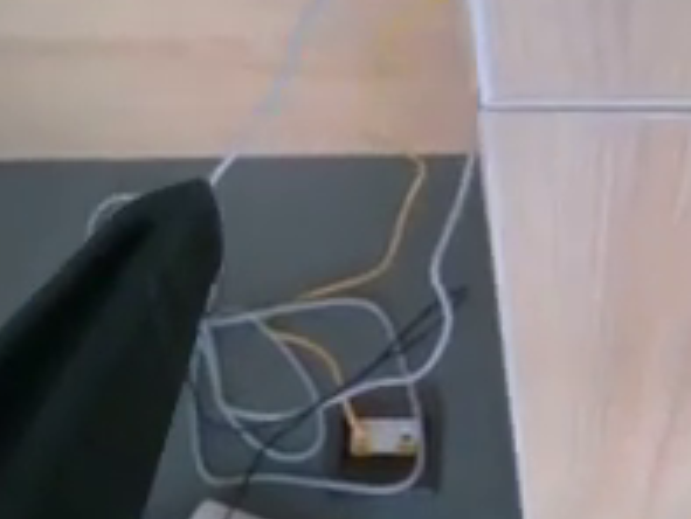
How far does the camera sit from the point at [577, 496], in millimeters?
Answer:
roughly 739 millimeters
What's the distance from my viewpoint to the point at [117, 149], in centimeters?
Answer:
roughly 121.3 centimeters
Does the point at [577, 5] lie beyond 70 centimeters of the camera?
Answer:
no
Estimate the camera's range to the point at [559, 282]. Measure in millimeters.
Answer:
roughly 473 millimeters
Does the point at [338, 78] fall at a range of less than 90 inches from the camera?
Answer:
yes
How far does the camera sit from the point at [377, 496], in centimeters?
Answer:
roughly 105.3 centimeters
